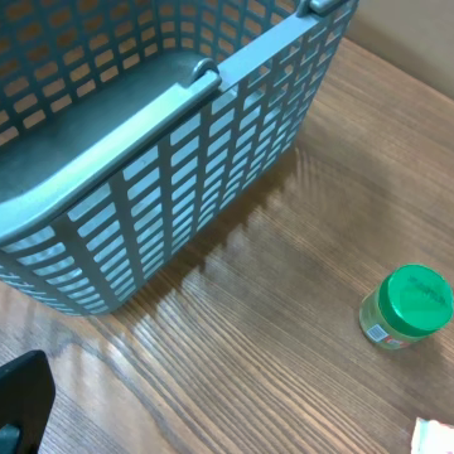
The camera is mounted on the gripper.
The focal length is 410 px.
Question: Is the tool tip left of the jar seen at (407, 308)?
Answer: yes

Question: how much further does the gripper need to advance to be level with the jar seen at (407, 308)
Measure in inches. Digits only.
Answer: 9.2

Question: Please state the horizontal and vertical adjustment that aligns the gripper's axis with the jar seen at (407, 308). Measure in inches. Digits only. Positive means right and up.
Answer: [5.4, -6.3]

